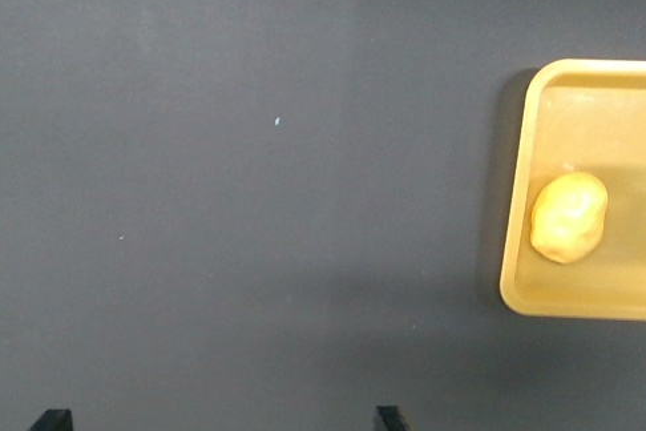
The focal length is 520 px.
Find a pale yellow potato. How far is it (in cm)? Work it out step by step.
Position in the image: (568, 214)
Edge pixels: (566, 263), (571, 174)
Span in the image = √((571 - 566)² + (263 - 174)²) = 89 px
Actual span ≈ 9.1 cm
Distance = focal length × actual span / span in the image = 520 × 9.1 / 89 = 53.2 cm
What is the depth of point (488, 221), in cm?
56.0
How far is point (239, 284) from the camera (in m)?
0.590
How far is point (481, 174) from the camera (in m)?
0.550
